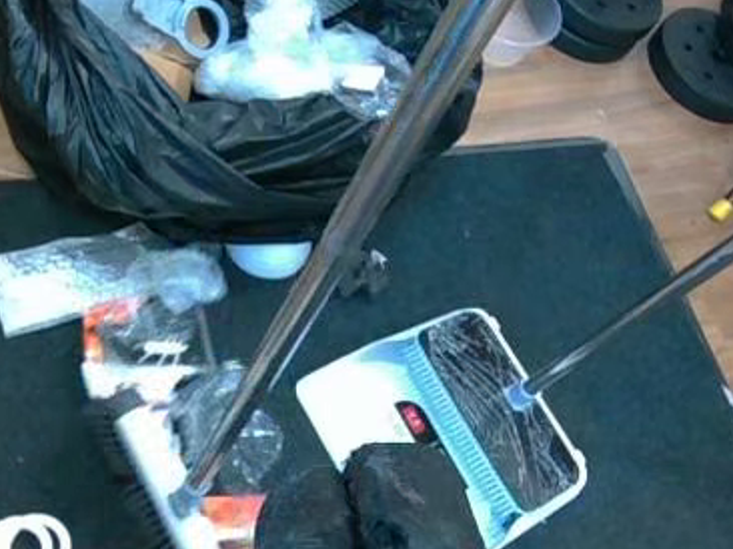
What's the distance from my viewpoint to the surface at (719, 49) in m? Digits only. Answer: 1.31
Compute the depth of the surface at (141, 45) in camera coordinates. [m] Digits only. Answer: 0.82
Give me the depth of the surface at (599, 41). [m] Digits only. Answer: 1.22
Estimate, in the real 3D scene, the distance from the surface at (719, 49) to the surface at (95, 265). [m] Digits only. Answer: 1.01
Measure the straight-line distance from the surface at (729, 119) to the surface at (599, 41). [m] Digits only. Answer: 0.24
Compute the depth of the surface at (729, 119) in camera coordinates. [m] Digits only. Answer: 1.28
What distance separates the surface at (95, 265) from the camera in m? Digits only. Answer: 0.82
